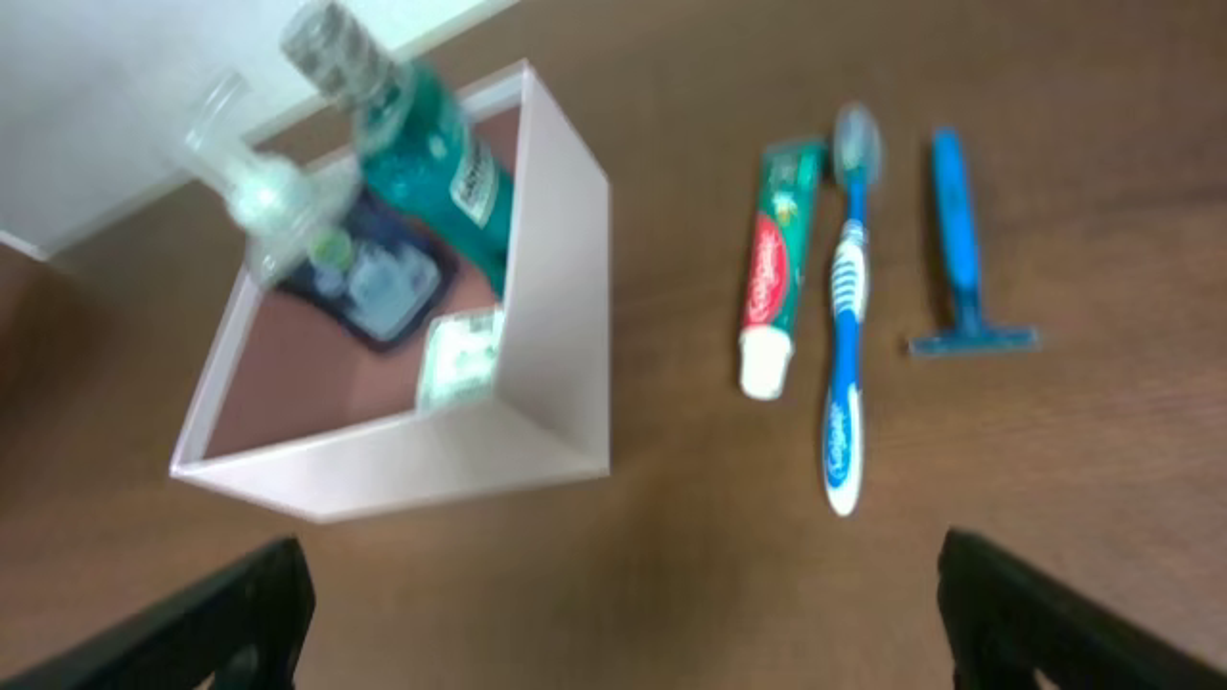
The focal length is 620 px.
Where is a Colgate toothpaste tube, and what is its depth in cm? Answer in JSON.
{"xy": [790, 173], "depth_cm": 31.3}
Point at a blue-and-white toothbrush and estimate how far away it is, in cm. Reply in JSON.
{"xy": [857, 140], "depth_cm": 29.3}
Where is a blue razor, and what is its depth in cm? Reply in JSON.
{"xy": [972, 338], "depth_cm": 24.1}
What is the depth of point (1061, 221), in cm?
25.3
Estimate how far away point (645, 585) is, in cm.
26.1
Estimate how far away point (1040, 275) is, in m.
0.246
